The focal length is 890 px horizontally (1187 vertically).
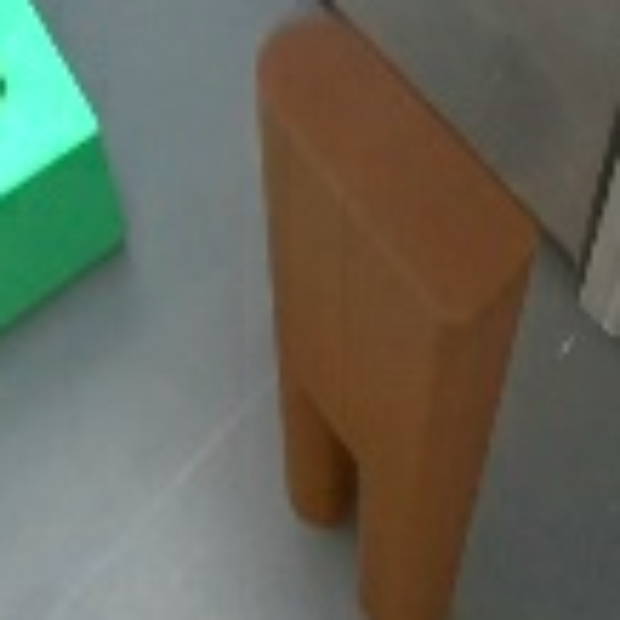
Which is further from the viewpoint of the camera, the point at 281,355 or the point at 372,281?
the point at 281,355

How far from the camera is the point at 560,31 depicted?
32.2 cm

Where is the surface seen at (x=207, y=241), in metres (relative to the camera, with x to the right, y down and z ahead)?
(-0.039, -0.020, 0.343)

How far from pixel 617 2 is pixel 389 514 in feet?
0.578

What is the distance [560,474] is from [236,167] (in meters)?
0.153

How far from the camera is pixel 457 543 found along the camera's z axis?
0.774 ft

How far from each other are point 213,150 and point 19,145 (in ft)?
0.278

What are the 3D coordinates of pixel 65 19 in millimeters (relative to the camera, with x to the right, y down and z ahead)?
(-108, -97, 393)

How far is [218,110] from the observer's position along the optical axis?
369 millimetres

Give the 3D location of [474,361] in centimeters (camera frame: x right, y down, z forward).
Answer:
(3.1, 0.7, 16.6)

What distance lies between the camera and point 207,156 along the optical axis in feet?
1.180

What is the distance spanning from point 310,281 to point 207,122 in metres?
0.186

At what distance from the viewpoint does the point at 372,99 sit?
17.1 cm

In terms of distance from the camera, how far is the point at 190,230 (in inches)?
13.62

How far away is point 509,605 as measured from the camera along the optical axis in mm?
285

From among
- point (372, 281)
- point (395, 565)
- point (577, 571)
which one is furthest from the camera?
point (577, 571)

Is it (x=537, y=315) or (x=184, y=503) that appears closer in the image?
(x=184, y=503)

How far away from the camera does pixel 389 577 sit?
24.3cm

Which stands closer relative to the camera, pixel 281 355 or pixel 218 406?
pixel 281 355

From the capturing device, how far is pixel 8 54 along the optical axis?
31.5 centimetres

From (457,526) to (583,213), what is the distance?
13.3 centimetres

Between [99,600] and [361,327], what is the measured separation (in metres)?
0.147

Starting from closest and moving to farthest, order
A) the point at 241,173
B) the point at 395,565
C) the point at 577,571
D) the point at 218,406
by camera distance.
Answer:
the point at 395,565
the point at 577,571
the point at 218,406
the point at 241,173
